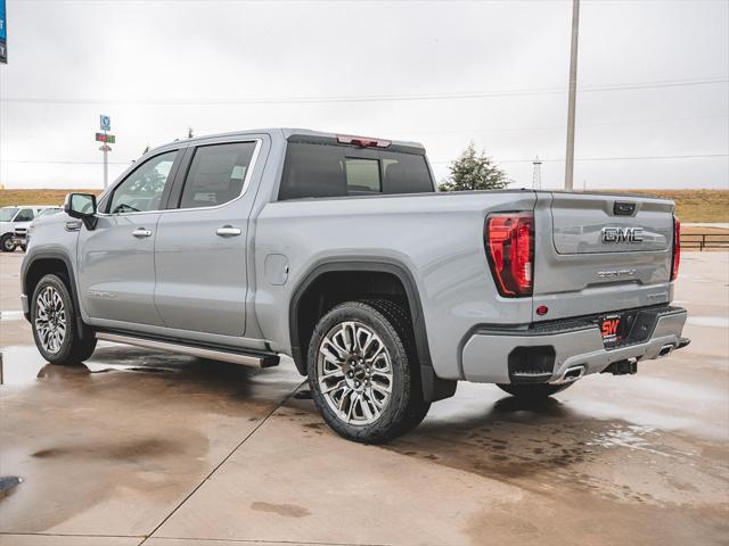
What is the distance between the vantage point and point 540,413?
5574 millimetres

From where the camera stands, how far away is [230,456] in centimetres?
443

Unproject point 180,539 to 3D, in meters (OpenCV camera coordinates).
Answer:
(-0.77, 1.12, 3.30)

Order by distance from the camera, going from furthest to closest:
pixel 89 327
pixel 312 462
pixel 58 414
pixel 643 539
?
pixel 89 327
pixel 58 414
pixel 312 462
pixel 643 539

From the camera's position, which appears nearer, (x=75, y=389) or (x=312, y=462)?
(x=312, y=462)

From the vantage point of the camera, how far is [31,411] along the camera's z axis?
17.7 ft

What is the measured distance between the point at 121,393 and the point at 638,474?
3788 millimetres

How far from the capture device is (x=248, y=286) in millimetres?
5223

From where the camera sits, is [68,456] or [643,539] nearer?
[643,539]

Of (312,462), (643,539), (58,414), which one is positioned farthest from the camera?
(58,414)

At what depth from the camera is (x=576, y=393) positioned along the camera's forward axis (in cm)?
624

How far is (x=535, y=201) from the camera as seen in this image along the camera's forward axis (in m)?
3.96

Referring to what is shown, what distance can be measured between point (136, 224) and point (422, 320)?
287cm

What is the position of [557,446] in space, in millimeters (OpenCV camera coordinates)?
(1175, 1057, 4770)

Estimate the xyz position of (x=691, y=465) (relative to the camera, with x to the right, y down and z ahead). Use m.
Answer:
(1.85, 1.09, 4.43)

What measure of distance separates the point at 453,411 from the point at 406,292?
4.72 ft

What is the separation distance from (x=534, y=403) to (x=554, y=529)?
97.0 inches

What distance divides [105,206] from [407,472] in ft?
12.2

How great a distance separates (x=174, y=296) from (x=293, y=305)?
1239 mm

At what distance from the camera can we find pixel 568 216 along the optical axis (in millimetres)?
4137

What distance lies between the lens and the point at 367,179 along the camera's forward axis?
5871mm

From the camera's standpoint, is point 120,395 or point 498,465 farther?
point 120,395

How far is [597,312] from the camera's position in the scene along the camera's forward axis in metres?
4.39
